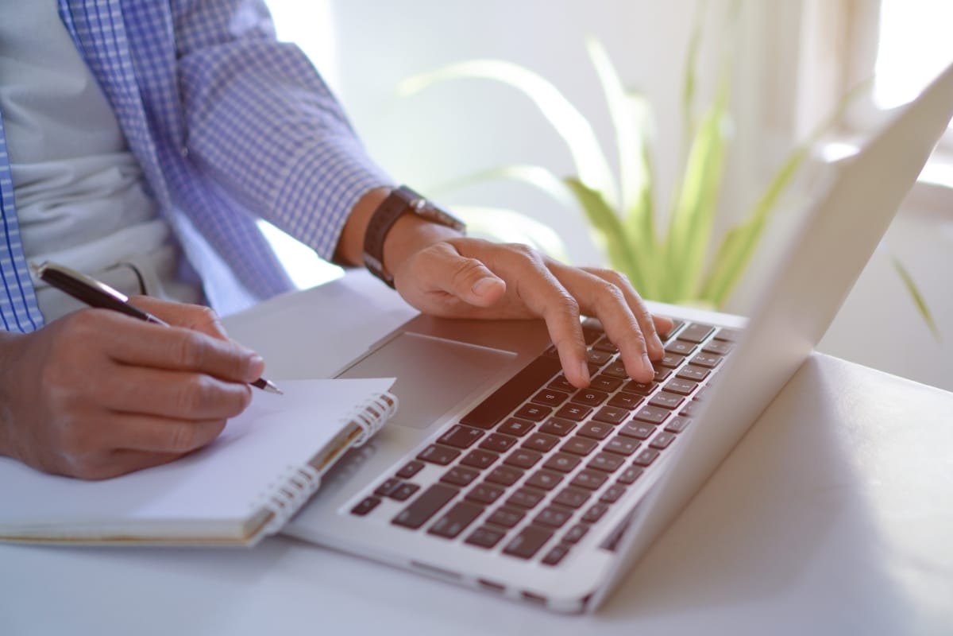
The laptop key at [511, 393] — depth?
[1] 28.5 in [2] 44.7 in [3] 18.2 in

[1] 28.5 in

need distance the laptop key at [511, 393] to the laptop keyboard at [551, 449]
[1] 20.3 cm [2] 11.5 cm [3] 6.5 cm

[3] 6.5 cm

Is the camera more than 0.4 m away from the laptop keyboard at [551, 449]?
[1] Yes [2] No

[1] Yes

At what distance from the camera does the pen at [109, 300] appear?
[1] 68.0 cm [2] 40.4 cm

[1] 68.0 cm

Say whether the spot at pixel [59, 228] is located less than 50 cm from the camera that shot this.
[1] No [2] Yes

[1] No

